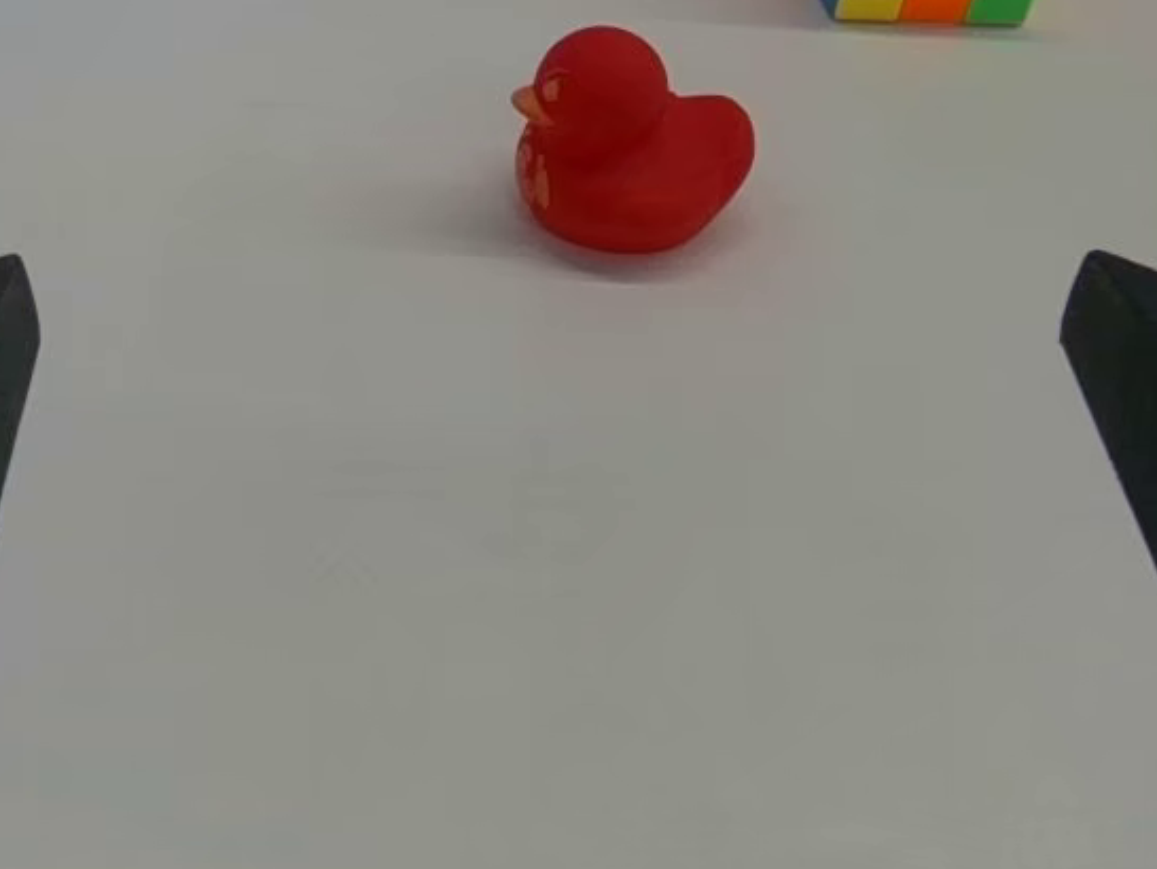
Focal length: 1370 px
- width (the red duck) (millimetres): 47
